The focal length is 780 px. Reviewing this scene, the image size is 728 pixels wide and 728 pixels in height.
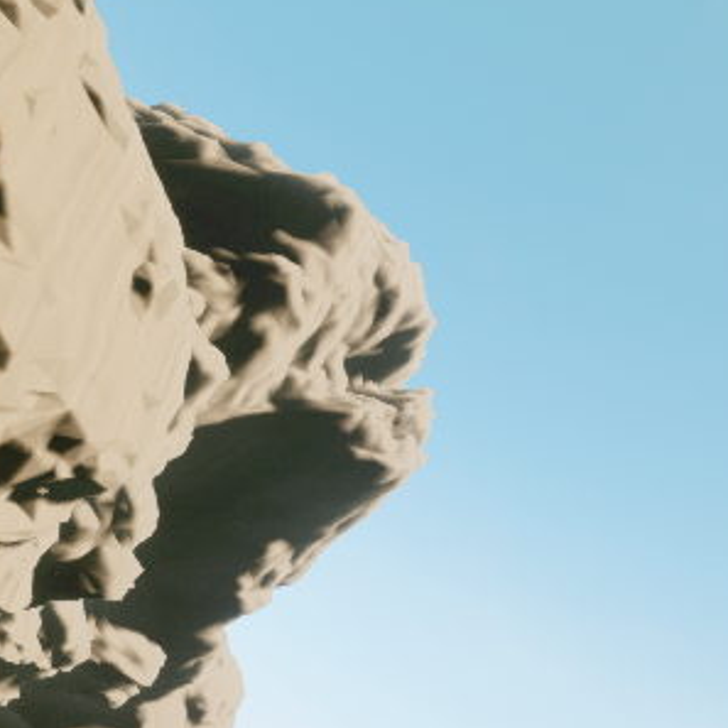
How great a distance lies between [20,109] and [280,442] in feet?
98.5

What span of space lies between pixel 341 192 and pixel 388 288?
773 centimetres

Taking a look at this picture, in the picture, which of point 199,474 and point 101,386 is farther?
point 199,474

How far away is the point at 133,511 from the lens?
26.8 meters

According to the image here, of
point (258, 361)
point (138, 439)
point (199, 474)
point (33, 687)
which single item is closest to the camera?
point (138, 439)

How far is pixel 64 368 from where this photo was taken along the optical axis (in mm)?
14977

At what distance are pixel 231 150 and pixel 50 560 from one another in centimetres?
2282

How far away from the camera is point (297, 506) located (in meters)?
47.0

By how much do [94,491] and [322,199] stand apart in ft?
81.6

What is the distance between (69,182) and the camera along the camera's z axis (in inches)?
640

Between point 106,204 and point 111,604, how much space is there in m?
30.8

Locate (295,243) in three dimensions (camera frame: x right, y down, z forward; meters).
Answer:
(-3.61, -5.58, 38.47)

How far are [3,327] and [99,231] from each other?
4.57 metres

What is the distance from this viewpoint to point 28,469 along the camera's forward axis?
15.1 metres

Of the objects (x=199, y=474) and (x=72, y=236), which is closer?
(x=72, y=236)

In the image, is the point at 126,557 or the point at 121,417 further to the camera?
the point at 126,557

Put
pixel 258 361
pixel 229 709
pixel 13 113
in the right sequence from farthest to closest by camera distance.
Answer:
pixel 229 709 → pixel 258 361 → pixel 13 113

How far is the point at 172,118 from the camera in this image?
3919 cm

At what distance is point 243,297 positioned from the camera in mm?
35447

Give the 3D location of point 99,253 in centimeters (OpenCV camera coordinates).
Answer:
(-606, -248, 1735)

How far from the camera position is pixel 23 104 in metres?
14.7

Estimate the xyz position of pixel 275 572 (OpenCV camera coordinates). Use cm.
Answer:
(-598, 1377, 5020)

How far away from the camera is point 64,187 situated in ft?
52.6
